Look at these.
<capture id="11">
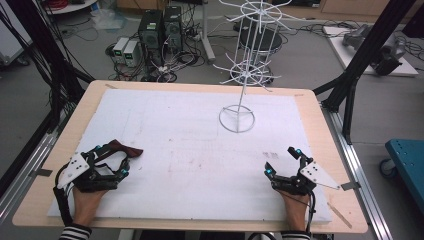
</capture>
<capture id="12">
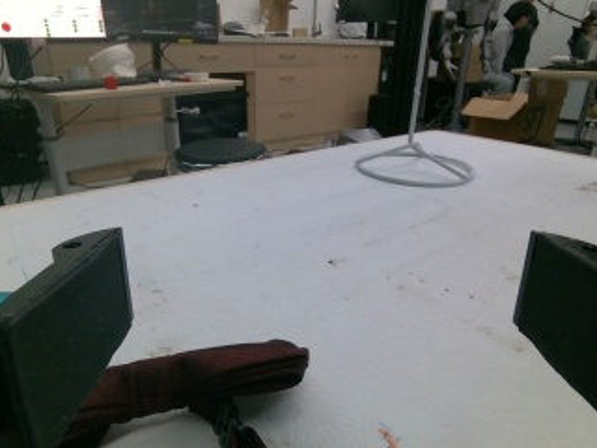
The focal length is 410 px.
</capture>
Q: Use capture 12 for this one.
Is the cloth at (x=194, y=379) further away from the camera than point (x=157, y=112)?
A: No.
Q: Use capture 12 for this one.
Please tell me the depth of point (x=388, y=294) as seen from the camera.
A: 0.246m.
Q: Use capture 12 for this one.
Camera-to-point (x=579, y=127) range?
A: 2.853m.
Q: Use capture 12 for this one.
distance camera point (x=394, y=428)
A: 0.159m.
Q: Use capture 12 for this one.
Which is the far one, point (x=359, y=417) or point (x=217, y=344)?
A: Point (x=217, y=344).
